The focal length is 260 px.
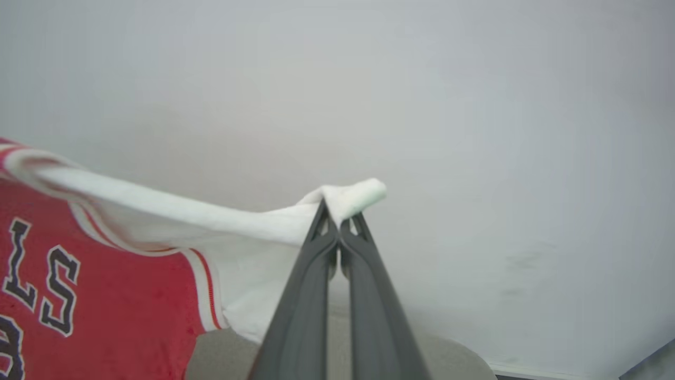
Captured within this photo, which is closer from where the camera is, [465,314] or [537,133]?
[537,133]

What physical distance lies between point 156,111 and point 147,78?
5.4cm

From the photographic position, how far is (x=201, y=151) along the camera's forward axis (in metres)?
0.475

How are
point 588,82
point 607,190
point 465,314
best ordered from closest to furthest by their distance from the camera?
point 588,82 < point 607,190 < point 465,314

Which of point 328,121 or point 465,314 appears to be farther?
point 465,314

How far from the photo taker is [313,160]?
0.467m

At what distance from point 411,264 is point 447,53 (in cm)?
40.7

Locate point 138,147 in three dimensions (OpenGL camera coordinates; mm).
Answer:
(-374, 76, -480)

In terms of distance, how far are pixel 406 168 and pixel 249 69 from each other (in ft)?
1.013

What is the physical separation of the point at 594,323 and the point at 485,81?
68.7 centimetres

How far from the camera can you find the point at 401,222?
1.681 feet

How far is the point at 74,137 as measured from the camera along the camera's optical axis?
1.581 feet

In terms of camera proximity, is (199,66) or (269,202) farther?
(269,202)

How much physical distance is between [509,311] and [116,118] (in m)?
0.927

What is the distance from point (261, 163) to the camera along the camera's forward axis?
18.72 inches

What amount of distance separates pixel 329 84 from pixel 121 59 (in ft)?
1.148

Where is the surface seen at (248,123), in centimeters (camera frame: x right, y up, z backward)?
(-15.1, 11.1, -44.6)

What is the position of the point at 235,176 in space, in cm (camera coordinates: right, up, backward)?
(-19.0, 2.3, -49.1)

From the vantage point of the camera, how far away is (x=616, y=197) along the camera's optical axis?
460mm

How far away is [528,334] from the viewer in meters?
0.636

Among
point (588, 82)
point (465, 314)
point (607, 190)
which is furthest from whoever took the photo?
point (465, 314)

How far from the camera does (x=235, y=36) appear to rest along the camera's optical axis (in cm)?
38.9

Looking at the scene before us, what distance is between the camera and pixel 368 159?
0.458m
